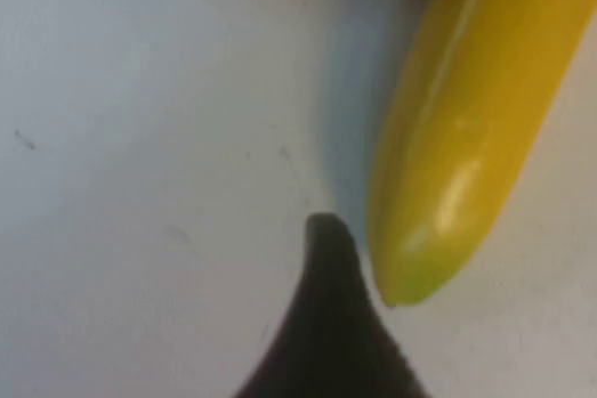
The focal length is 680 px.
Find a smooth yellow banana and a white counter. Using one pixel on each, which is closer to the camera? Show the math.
Smooth yellow banana: at (472, 113), depth ≈ 15.8 cm
White counter: at (72, 192), depth ≈ 21.7 cm
Comparison: 15.8 < 21.7
Answer: smooth yellow banana
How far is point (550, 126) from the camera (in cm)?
18.8
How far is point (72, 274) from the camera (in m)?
0.220
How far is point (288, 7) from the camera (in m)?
0.199
